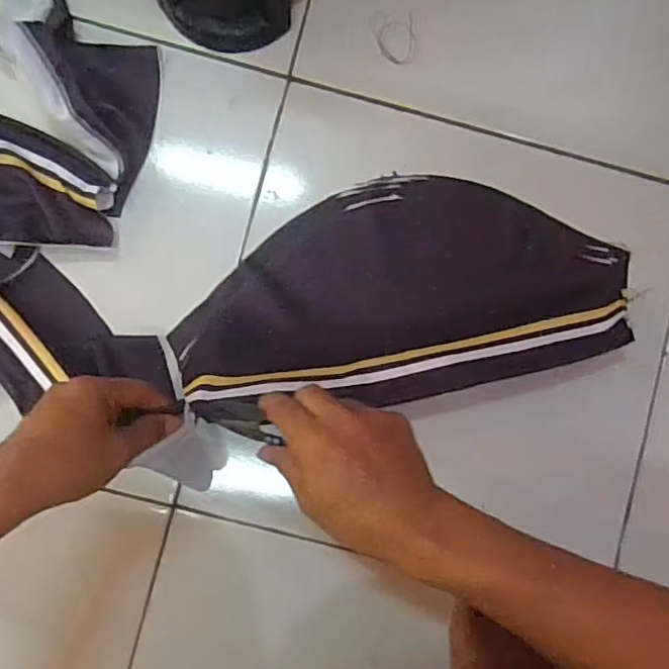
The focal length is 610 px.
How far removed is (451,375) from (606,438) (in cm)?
16.6

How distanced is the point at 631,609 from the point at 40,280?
1.659 ft

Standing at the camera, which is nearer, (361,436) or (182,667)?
(361,436)

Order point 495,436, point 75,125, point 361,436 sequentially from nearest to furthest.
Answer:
point 361,436, point 75,125, point 495,436

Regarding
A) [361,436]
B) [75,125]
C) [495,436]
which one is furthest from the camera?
[495,436]

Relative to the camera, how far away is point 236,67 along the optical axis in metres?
0.567

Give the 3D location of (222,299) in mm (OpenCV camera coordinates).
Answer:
(-99, -31, 538)

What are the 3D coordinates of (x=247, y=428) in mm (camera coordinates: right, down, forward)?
(-63, 68, 440)

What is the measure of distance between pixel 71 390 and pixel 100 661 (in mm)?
296

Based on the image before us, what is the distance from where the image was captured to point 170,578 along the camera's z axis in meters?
0.536

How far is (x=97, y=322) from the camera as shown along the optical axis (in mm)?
535

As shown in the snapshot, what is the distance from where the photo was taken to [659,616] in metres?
0.326

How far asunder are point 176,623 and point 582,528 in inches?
14.92

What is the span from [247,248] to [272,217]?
0.119ft

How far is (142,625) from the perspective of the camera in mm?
534

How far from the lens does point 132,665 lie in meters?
0.531

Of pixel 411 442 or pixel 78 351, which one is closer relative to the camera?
pixel 411 442

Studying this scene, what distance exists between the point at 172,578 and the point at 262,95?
0.444 m

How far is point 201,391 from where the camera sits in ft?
1.549

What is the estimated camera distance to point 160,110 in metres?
0.554

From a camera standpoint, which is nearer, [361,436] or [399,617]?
[361,436]

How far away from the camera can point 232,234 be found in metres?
0.553

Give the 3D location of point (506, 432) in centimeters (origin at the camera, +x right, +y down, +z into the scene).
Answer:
(16.2, 9.2, 57.4)
